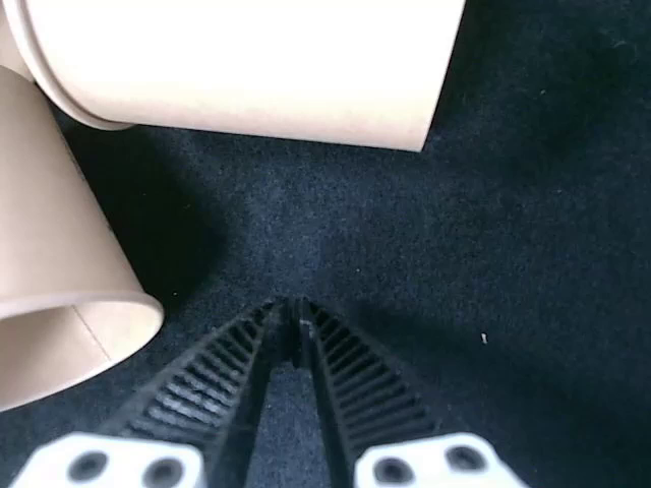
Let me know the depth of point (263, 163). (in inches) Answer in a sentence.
Relative to the camera, point (263, 163) sits at a depth of 7.0 inches.
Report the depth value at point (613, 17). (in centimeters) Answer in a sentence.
In camera coordinates, point (613, 17) has a depth of 14.4 centimeters.
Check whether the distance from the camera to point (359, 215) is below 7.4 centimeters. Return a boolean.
false
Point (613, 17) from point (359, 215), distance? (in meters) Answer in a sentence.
The segment joining point (613, 17) and point (359, 215) has a length of 0.101 meters.
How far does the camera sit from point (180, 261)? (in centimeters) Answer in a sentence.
From where the picture was taken, point (180, 261) is about 18.8 centimeters away.
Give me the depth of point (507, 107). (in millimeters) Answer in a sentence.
The distance between the lens and point (507, 107) is 153 millimeters.
